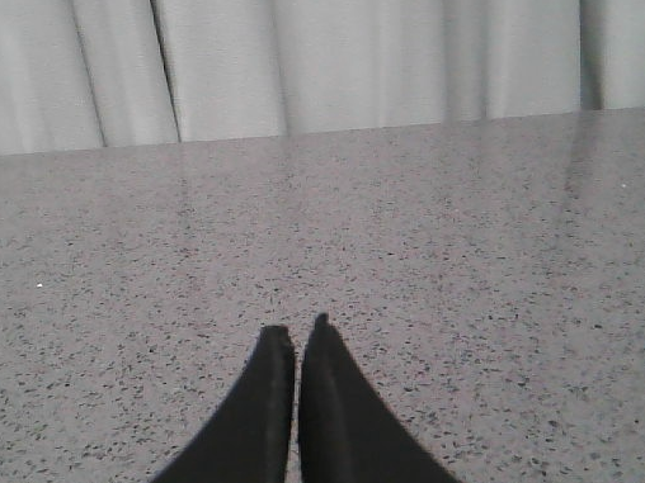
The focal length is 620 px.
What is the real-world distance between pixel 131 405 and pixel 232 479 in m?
0.203

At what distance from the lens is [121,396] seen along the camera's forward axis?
0.262 metres

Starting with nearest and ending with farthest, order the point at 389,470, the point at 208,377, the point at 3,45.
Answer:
1. the point at 389,470
2. the point at 208,377
3. the point at 3,45

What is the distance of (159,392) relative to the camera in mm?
263

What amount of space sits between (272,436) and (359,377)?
0.020 meters

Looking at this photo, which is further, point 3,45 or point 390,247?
point 3,45

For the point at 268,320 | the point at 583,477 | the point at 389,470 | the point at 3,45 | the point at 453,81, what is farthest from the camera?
the point at 453,81

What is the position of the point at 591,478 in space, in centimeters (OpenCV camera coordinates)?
(8.7, 7.7, 21.6)

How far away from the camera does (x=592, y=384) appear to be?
0.841ft

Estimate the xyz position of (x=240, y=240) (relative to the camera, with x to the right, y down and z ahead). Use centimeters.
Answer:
(-5.1, -0.1, 39.2)

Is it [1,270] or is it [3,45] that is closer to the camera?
[1,270]

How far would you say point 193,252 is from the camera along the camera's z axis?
381mm

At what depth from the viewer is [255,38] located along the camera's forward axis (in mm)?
563

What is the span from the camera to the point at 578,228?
0.386 meters

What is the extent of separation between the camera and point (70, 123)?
57.9 centimetres

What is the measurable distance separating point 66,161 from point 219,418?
535mm

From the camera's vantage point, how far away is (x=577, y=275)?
33.4 cm

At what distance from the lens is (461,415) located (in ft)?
0.801

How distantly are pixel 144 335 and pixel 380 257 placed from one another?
0.451 ft

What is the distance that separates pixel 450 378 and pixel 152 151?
0.400 metres

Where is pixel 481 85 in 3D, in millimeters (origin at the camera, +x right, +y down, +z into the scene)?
(157, -154, 616)

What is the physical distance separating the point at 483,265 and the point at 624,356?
93 mm

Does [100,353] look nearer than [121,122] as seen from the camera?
Yes
